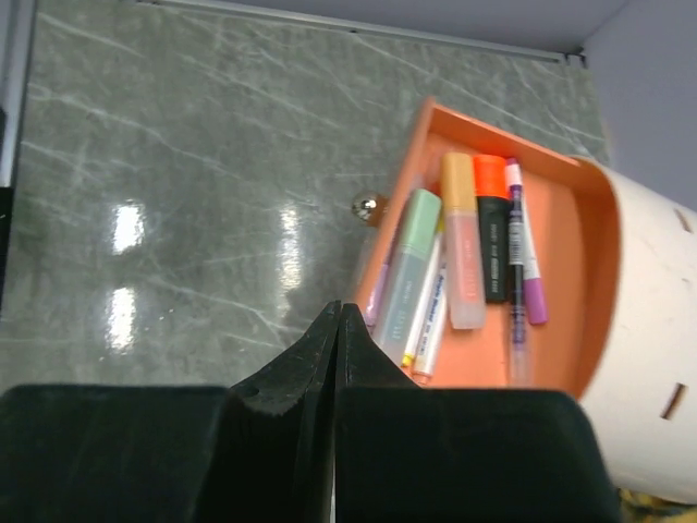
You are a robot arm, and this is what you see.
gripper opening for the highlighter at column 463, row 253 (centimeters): 2.1
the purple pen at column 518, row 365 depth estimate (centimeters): 27.9
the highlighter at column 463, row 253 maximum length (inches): 4.6
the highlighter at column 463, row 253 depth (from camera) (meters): 0.274
